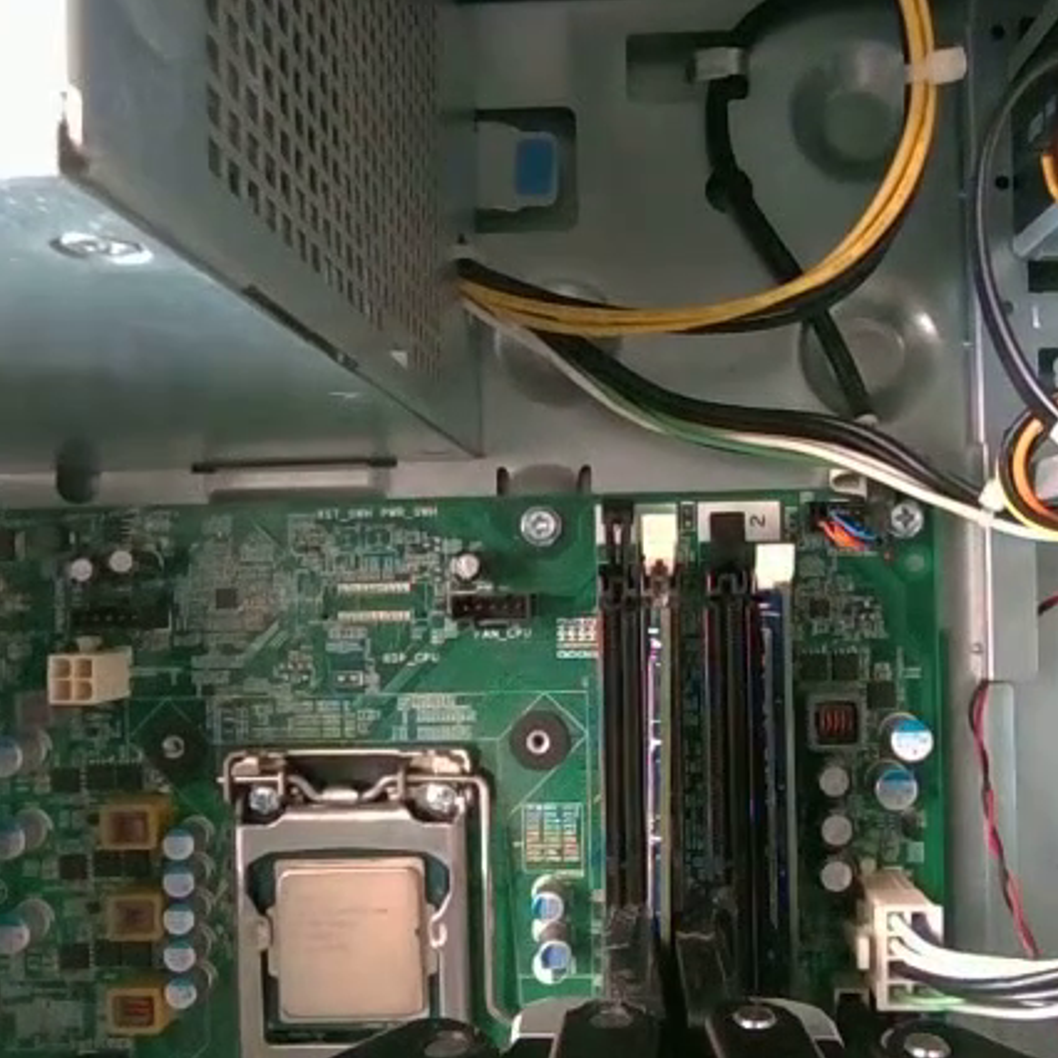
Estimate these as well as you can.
**Question:** Estimate the camera's range to the processor socket @ (x=346, y=937). Measure in millimeters.
**Answer:** about 193 mm

**Question:** Tell me the width of the processor socket @ (x=346, y=937) in the real world. Measure in millimeters.
**Answer:** about 31 mm

